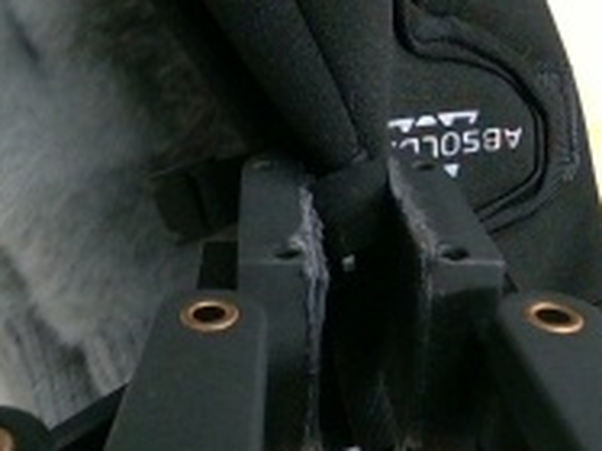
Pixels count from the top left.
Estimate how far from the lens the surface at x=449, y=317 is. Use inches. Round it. The distance between the lens and the surface at x=449, y=317 is 3 in.
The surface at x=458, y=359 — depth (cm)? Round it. Along the camera's viewing axis, the surface at x=458, y=359 is 8 cm out.
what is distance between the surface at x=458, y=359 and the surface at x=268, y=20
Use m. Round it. As the crow flies, the surface at x=458, y=359 to the surface at x=268, y=20 is 0.05 m.
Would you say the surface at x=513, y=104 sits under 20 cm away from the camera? Yes.
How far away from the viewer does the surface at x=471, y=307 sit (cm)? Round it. Along the camera's viewing axis, the surface at x=471, y=307 is 8 cm out.
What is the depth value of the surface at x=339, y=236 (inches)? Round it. Seen from the camera, the surface at x=339, y=236 lies at a depth of 4 in.
